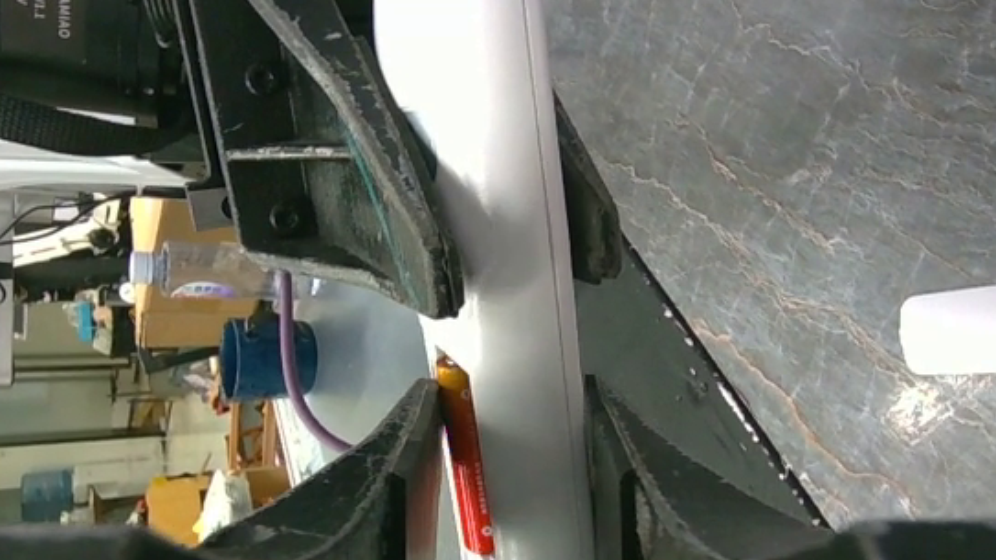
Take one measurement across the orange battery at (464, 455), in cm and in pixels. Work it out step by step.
True span ≈ 3.8 cm
Edge pixels: (451, 361), (479, 553)
Apparent span = √((479 - 451)² + (553 - 361)²) = 194 px
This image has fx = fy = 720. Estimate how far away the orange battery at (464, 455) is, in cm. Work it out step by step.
Distance from the camera = focal length × true span / apparent span = 720 × 3.8 / 194 = 14.1 cm
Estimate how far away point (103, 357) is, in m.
5.375
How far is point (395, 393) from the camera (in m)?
0.612
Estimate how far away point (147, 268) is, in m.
0.701
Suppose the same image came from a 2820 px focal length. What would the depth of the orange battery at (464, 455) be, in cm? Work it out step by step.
Distance from the camera = focal length × true span / apparent span = 2820 × 3.8 / 194 = 55.2 cm
